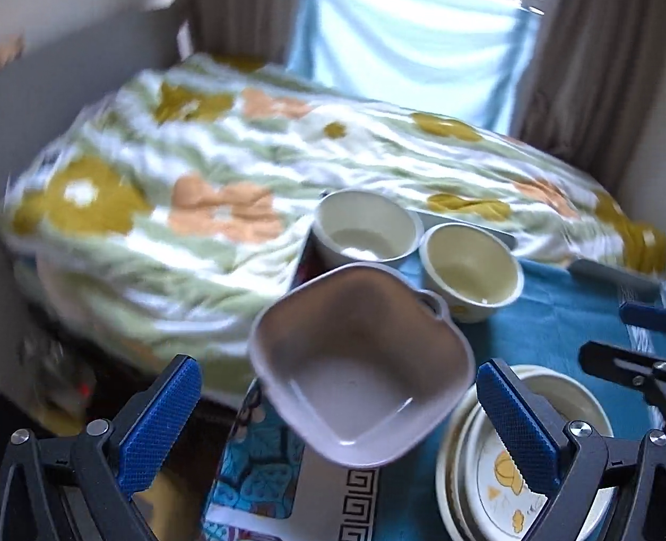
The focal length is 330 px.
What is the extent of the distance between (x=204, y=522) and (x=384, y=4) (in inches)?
62.82

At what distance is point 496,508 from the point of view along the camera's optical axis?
18.5cm

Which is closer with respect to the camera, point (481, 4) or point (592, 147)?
point (481, 4)

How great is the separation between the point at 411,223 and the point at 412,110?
100.1 centimetres

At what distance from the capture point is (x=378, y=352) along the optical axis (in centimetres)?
29.6

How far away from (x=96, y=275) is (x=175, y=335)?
168 mm

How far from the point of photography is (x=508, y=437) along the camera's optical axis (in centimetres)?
8.1

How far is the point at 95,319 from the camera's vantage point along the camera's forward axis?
427 millimetres

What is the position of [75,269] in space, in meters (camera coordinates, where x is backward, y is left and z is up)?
(-0.407, 0.418, -0.001)

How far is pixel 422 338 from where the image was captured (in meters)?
0.270

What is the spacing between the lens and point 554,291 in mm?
375

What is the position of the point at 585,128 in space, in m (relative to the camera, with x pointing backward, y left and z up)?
(-1.010, -1.104, 0.621)

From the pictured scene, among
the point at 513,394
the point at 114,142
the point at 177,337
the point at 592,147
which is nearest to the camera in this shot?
the point at 513,394

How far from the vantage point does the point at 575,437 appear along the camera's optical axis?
0.057m

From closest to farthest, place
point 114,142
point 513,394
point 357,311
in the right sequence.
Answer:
point 513,394 < point 357,311 < point 114,142

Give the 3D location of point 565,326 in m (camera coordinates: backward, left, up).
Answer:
(-0.338, -0.299, -0.074)

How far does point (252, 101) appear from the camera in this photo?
3.163ft

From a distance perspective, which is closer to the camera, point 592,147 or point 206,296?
point 206,296

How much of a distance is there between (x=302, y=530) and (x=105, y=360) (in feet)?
3.231

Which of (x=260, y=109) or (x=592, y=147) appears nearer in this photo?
(x=260, y=109)

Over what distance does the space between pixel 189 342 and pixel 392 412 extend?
333 millimetres

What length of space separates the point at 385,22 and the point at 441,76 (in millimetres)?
354

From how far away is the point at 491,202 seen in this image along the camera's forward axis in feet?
2.516
